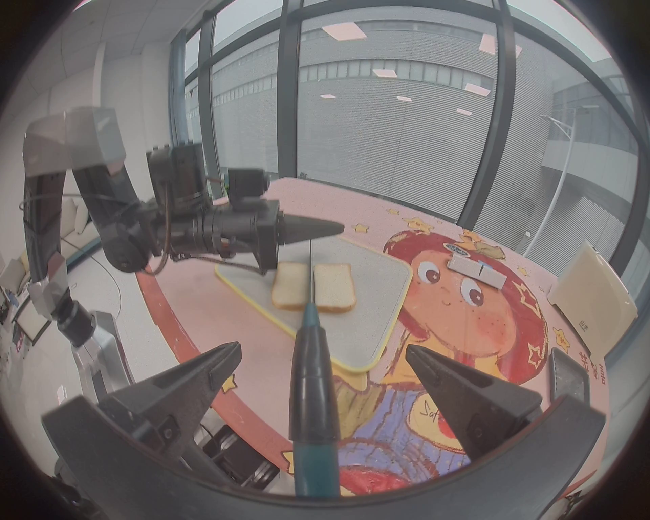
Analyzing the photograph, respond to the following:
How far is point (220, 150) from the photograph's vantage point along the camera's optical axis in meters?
1.890

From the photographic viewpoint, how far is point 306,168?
4.715 feet

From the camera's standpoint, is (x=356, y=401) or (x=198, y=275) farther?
(x=198, y=275)

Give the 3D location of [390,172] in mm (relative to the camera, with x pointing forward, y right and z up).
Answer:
(1107, 475, 611)

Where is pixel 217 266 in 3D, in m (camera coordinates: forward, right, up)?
(0.244, -0.159, -0.009)

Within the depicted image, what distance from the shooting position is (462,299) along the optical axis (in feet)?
0.721

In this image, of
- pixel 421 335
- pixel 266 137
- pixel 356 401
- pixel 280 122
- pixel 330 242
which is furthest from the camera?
pixel 266 137

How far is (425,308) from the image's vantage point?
20.8 centimetres

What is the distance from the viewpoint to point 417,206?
1.115m

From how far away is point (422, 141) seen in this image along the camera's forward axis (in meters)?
0.885

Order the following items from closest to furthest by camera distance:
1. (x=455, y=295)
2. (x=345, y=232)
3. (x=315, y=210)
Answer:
1. (x=455, y=295)
2. (x=345, y=232)
3. (x=315, y=210)

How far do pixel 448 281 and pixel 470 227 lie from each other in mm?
918

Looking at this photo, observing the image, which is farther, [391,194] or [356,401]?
[391,194]

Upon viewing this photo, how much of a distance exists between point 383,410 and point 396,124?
1.347 metres

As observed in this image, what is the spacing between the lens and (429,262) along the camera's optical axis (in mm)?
287

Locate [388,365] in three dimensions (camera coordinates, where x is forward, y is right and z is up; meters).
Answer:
(0.153, 0.065, -0.103)

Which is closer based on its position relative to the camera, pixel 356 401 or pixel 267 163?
pixel 356 401

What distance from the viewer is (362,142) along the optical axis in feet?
3.567

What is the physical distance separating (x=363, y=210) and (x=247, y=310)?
0.365 metres

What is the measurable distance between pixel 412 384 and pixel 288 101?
1.682m

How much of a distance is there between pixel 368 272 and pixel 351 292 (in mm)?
58

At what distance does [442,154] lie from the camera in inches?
33.90

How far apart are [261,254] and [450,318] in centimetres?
24.1
